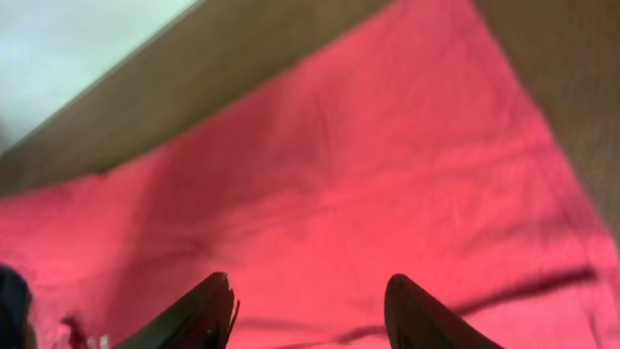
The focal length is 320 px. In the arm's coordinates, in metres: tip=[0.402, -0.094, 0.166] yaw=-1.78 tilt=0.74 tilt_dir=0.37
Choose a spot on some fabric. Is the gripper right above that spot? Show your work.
Fabric: pixel (380, 170)
Where the gripper would land: (406, 252)
Offset right in the picture ≈ -0.018 m
Offset up in the picture ≈ 0.068 m
Picture right, in the arm's axes = (cos(yaw), sin(yaw)) = (cos(-1.78), sin(-1.78)) = (-0.208, -0.978)
Picture up, in the arm's axes = (-sin(yaw), cos(yaw)) = (0.978, -0.208)
Move = offset right × picture right + offset up × picture up = -0.018 × (-0.208, -0.978) + 0.068 × (0.978, -0.208) = (0.070, 0.003) m
Goal = tip + move = (0.402, -0.094) + (0.070, 0.003) = (0.472, -0.091) m
Distance to move = √(0.070² + 0.003²) = 0.070 m
Lined up (within 0.02 m)? 0.070 ≥ 0.02, so no
